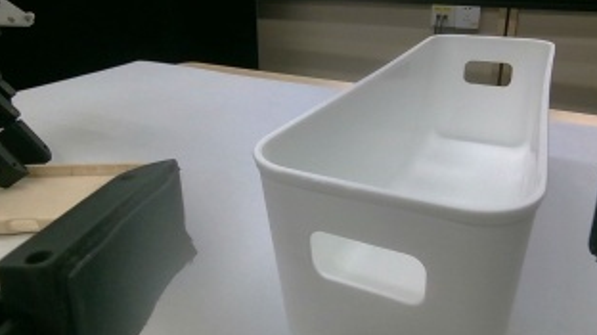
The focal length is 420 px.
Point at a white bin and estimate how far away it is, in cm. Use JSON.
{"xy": [404, 169], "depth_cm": 32.6}
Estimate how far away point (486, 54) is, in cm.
35.5
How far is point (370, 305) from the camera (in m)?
0.15
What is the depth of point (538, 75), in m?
0.33
